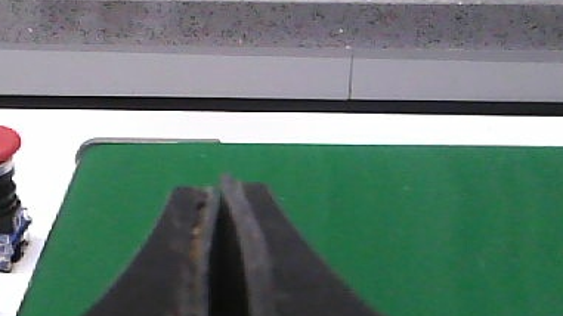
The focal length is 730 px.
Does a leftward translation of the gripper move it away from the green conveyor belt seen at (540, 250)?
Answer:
Yes
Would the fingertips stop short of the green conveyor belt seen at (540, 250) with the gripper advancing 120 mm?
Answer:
Yes
